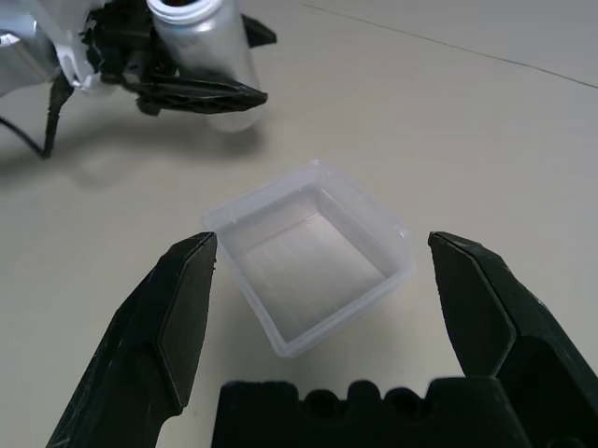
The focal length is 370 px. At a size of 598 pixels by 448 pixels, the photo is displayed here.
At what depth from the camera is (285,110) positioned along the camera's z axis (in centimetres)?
42.4

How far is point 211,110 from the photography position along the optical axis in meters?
0.294

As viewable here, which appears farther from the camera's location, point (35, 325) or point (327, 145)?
point (327, 145)

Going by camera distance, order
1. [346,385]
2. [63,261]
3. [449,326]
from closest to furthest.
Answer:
[449,326] < [346,385] < [63,261]

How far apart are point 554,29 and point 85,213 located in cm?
61.4

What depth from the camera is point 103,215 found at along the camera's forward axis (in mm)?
337

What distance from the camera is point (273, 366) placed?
0.705 ft

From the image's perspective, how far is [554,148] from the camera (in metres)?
0.314

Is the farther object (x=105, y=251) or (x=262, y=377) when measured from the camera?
(x=105, y=251)

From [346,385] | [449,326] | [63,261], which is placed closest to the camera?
[449,326]

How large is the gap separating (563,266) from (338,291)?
146 millimetres

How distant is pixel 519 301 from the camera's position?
8.1 cm

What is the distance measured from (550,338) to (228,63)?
0.253m

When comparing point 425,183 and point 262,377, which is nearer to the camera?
point 262,377

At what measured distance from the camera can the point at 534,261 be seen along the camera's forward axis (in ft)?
0.782

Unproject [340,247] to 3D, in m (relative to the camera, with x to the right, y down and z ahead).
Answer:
(0.036, 0.018, 0.277)

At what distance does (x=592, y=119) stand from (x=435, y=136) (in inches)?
5.62

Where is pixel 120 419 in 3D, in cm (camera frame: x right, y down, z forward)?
(-3.2, 3.7, 6.8)

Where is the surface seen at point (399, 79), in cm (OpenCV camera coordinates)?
(12.9, -17.4, 43.9)

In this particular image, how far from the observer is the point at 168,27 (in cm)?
23.2

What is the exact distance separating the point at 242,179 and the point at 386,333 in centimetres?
19.4

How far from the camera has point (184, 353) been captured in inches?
3.58

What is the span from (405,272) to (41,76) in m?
0.308
